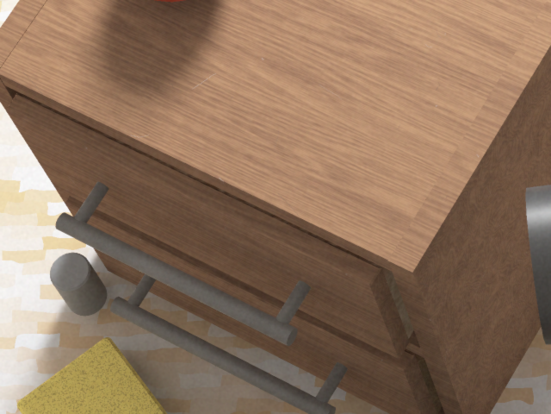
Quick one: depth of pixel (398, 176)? About 1.24 m.
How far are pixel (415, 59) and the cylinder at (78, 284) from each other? About 0.33 m.
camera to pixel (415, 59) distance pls About 1.27 m.
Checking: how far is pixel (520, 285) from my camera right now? About 1.39 m.
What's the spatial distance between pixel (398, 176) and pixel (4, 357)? About 0.40 m.
